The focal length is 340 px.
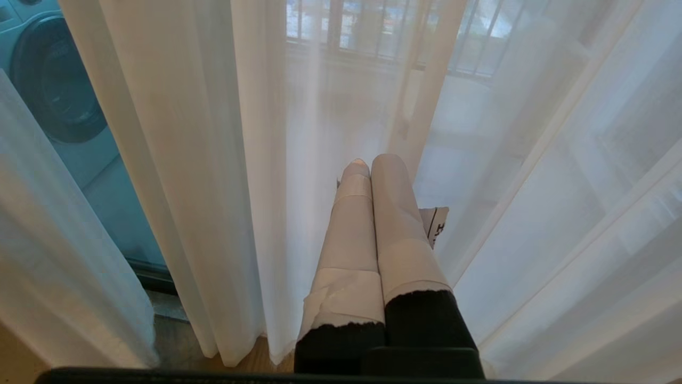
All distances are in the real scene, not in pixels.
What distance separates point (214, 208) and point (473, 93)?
17.80 inches

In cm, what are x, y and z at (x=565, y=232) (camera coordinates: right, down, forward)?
(38.6, 6.9, 59.0)

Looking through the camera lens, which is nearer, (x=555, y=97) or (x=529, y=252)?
(x=555, y=97)

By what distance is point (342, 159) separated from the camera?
21.15 inches

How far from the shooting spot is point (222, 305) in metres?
0.817

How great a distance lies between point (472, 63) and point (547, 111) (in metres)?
0.122

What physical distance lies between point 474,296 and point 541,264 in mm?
169

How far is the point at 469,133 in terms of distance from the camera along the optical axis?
1.582 ft

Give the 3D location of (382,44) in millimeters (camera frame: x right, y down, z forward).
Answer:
(48, -180, 413)

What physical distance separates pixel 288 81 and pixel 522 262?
545mm

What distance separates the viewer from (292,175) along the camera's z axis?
1.914 ft

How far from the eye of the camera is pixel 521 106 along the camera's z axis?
444 millimetres

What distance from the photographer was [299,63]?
448 millimetres

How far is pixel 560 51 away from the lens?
399 mm

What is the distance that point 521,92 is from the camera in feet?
1.424

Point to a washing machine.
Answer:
(54, 80)

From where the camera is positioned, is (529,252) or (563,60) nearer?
(563,60)

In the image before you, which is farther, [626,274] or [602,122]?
[626,274]
